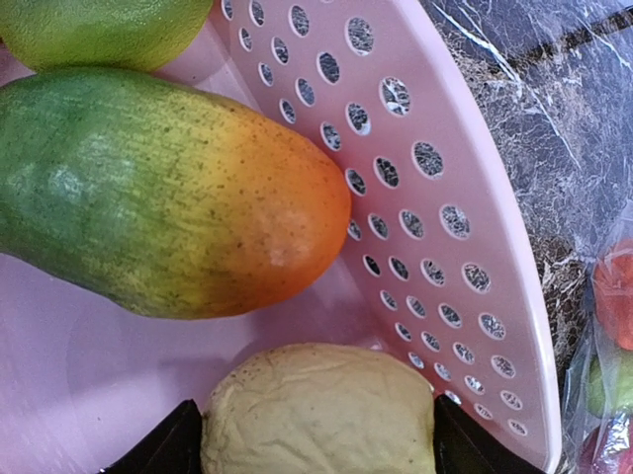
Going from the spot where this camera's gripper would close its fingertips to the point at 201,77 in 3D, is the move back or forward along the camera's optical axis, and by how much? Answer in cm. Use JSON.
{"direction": "forward", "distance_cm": 2.2}

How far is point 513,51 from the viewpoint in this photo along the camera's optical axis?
0.581 ft

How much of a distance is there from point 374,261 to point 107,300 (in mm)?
95

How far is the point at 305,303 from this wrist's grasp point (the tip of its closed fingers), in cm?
4.7

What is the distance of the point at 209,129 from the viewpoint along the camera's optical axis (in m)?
0.067

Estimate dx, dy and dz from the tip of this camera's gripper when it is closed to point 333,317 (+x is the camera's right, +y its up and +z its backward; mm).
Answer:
(8, 22, -41)

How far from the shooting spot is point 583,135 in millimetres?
207

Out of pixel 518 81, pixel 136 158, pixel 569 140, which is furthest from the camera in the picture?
pixel 569 140

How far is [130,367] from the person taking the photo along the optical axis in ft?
0.352

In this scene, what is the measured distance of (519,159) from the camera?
175 mm

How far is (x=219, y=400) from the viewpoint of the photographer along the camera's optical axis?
0.267ft

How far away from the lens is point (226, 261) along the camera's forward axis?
7.2cm

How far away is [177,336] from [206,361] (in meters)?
0.015

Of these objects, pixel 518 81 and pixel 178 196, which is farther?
pixel 518 81

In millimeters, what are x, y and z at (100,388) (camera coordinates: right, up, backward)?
(-79, -57, -103)

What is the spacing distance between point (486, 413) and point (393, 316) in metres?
0.051

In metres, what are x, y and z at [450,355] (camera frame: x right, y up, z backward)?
(0.046, -0.038, -0.100)

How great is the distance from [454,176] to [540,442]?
8.8 centimetres

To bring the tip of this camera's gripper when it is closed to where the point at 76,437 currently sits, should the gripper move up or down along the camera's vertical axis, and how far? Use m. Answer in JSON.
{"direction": "down", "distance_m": 0.027}

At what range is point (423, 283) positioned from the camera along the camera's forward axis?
93 mm

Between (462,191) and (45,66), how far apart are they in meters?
0.109

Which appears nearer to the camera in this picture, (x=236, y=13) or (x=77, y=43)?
(x=77, y=43)

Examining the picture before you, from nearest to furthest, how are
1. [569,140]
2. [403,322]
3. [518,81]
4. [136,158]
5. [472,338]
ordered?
1. [136,158]
2. [472,338]
3. [403,322]
4. [518,81]
5. [569,140]

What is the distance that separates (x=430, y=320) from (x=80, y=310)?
12.0 cm

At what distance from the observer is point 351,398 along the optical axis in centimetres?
7.4

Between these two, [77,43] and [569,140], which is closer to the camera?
[77,43]

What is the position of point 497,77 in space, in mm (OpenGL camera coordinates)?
(116, 99, -170)
